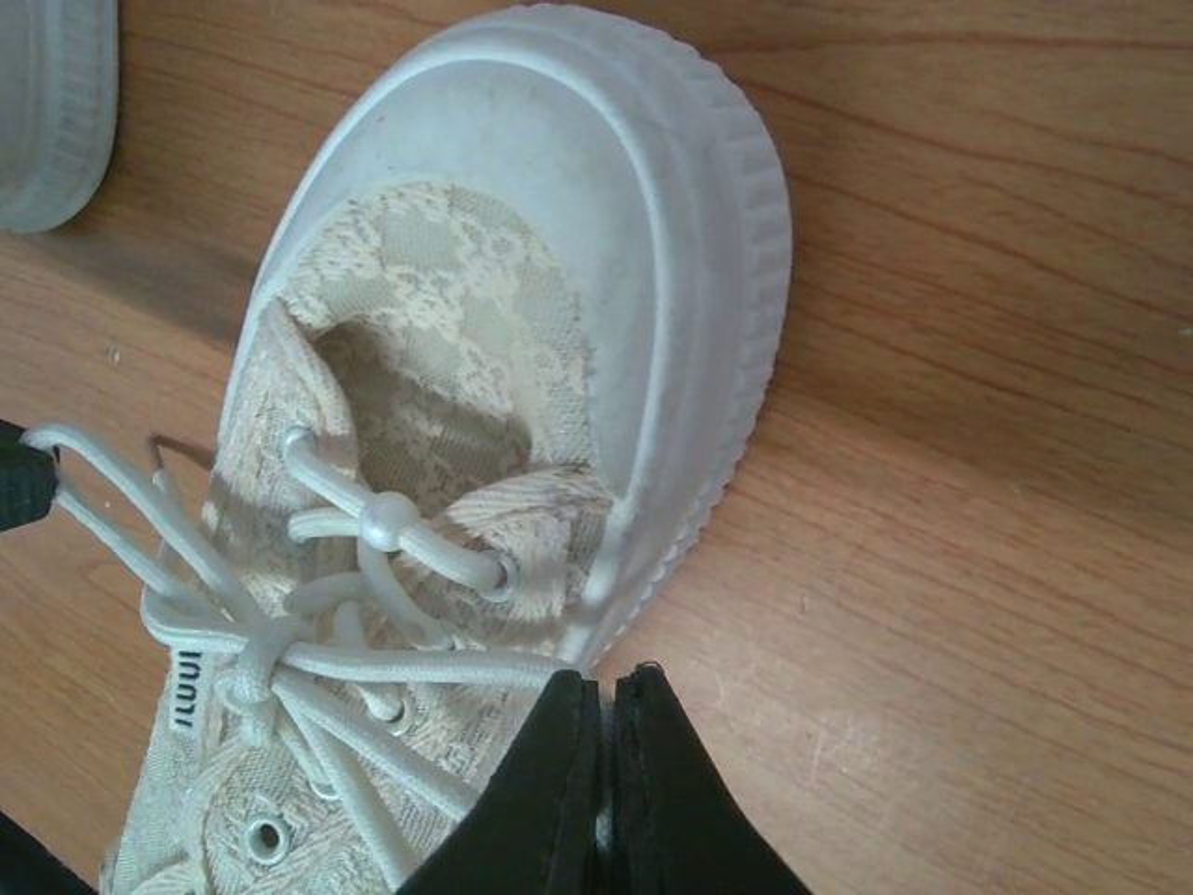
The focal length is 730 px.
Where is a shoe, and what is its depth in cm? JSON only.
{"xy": [515, 321], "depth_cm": 11.5}
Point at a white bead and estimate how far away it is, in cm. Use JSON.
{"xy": [392, 511], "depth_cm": 11.6}
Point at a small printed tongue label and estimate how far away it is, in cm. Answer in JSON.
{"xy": [189, 666], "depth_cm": 14.1}
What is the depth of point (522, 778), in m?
0.062
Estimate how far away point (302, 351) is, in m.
0.129
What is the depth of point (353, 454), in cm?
13.2
